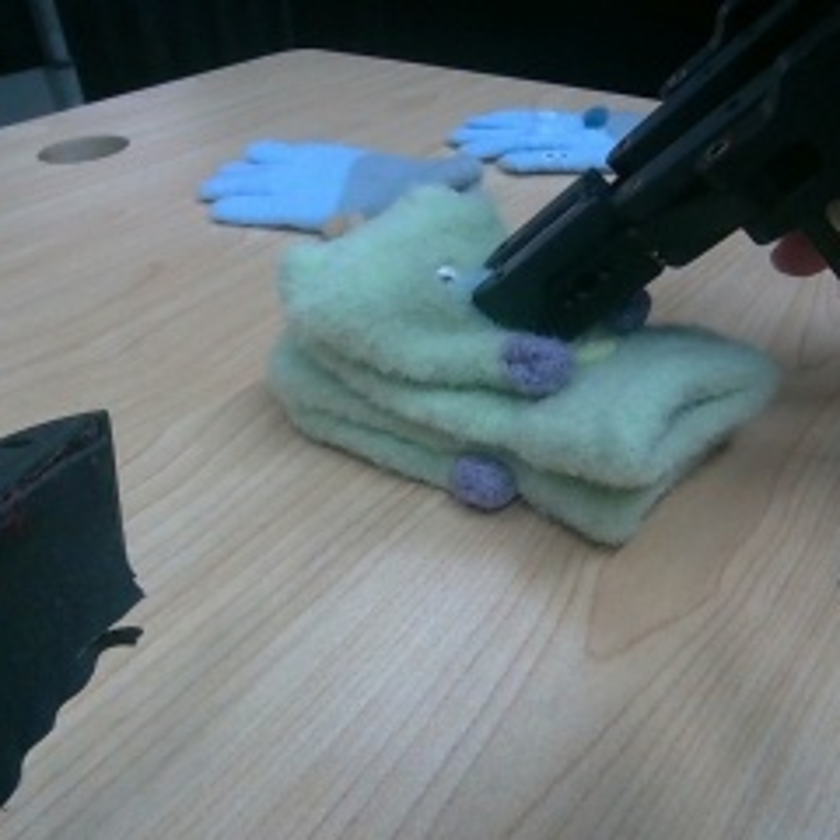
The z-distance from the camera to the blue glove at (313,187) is 13 inches.
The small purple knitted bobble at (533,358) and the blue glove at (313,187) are 8 inches apart.
